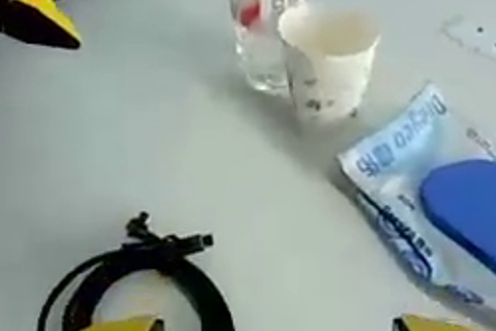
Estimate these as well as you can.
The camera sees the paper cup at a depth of 25 cm.
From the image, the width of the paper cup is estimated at 6 cm.
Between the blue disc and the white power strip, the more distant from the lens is the white power strip.
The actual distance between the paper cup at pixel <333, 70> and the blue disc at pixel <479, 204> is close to 12 cm.
